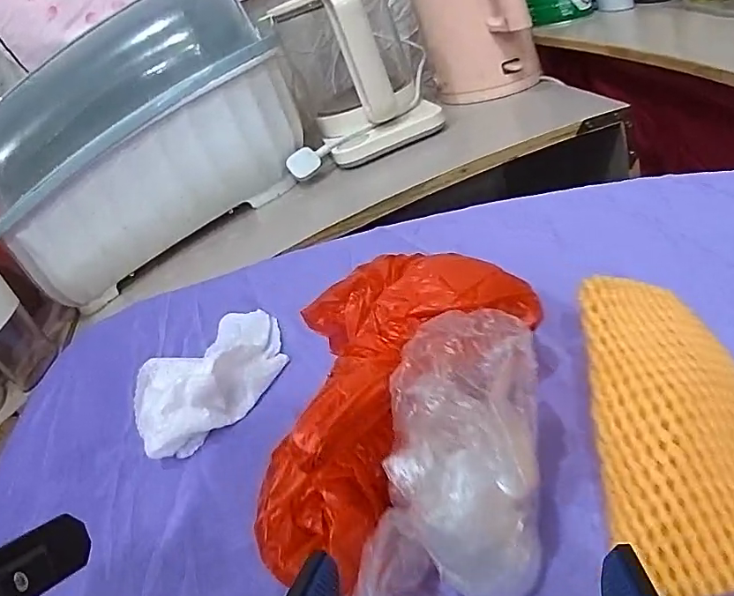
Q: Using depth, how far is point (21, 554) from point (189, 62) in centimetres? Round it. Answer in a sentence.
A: They're about 57cm apart.
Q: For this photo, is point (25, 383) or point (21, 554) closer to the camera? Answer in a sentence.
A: Point (21, 554) is closest.
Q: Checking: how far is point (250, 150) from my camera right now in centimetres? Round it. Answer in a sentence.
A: I'd estimate 60cm.
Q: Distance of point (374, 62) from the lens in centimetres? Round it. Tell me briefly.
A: Close to 57cm.
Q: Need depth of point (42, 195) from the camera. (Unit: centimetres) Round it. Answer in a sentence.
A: It's 53cm away.
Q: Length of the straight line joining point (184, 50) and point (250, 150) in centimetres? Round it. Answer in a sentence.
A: That's roughly 15cm.
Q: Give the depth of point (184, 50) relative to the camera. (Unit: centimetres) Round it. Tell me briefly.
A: Depth: 57cm.
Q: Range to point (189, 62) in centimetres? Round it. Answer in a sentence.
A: Its depth is about 57cm.
